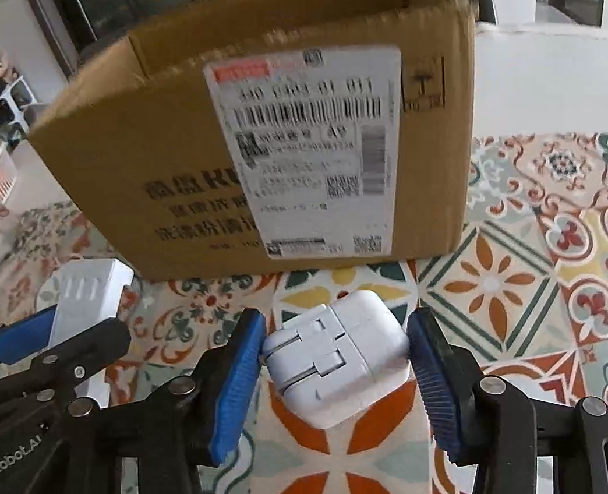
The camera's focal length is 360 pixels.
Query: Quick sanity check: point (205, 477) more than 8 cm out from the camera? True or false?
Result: True
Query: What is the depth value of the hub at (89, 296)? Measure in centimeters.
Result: 15.7 cm
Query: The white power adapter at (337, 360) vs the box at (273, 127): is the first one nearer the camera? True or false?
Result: True
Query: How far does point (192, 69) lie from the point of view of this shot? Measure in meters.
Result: 0.123 m
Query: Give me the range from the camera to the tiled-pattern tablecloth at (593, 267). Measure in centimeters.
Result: 17.6 cm
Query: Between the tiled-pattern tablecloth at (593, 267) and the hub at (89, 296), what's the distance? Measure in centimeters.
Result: 29.4 cm
